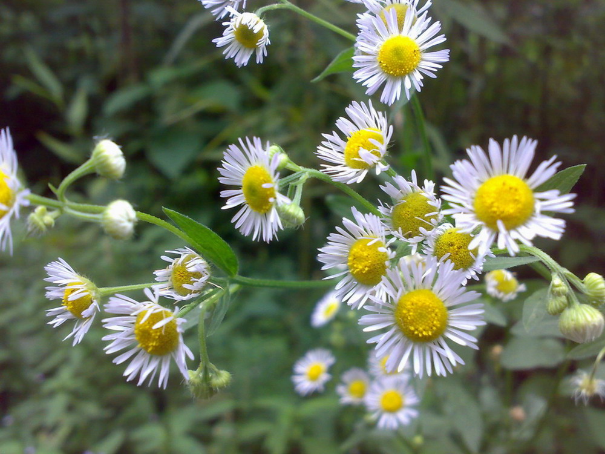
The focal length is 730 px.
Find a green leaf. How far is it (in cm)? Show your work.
Location: (206, 242)
Edge pixels: (162, 207), (237, 270)
Span in pixels = sqrt((237 - 162)**2 + (270 - 207)**2) = 98 px
True span ~ 1.5 cm
Distance from the camera = focal length * true span / span in pixels = 730 * 1.5 / 98 = 11.2 cm
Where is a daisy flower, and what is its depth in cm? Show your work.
Location: (505, 196)
Edge pixels: (446, 178), (564, 221)
Span in pixels = sqrt((564 - 446)**2 + (221 - 178)**2) = 126 px
True span ~ 1.6 cm
Distance from the camera = focal length * true span / span in pixels = 730 * 1.6 / 126 = 9.3 cm
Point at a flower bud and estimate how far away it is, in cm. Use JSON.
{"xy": [108, 160], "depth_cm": 10.1}
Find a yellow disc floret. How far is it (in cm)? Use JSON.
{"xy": [504, 201], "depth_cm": 9.1}
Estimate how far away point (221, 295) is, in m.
0.108
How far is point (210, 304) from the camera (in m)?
0.107
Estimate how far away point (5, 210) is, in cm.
9.4
